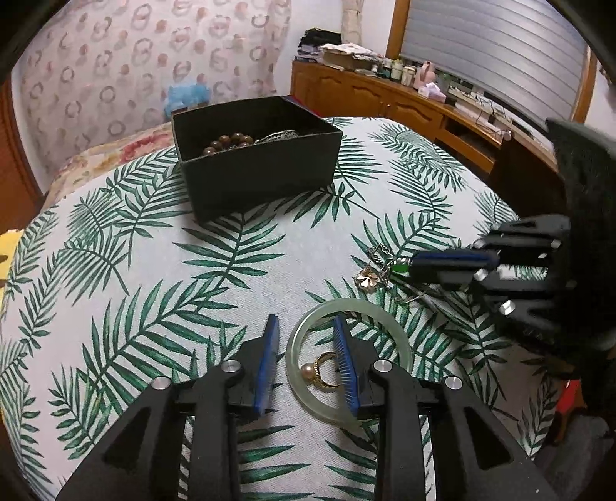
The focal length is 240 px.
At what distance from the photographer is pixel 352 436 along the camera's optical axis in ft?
0.318

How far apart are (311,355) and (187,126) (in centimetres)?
24.7

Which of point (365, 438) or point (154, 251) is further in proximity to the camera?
point (154, 251)

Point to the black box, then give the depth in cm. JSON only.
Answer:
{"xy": [254, 154], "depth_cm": 14.7}

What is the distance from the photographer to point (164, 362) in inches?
4.23

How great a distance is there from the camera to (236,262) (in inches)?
6.05

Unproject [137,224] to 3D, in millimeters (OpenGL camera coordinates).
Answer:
(-146, 32, -164)

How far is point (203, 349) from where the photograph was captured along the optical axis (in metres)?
0.117

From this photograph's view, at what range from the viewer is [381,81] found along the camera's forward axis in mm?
1164

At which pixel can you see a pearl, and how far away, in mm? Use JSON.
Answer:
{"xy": [318, 372], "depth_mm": 115}

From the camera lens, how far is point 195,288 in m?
0.139

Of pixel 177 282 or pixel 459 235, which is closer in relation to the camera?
pixel 177 282

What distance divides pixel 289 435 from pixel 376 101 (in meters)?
1.648

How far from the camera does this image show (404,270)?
0.530 feet

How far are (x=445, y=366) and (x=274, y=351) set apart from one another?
0.109m

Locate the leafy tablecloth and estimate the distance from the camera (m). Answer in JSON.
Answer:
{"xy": [154, 270], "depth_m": 0.141}

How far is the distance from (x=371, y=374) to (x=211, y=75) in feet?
7.116

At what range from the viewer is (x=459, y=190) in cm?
25.8

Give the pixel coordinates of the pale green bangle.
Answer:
(402, 338)

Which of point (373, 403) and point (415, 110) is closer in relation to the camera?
point (373, 403)

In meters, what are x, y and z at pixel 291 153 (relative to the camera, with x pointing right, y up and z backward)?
(-0.012, 0.081, -0.162)
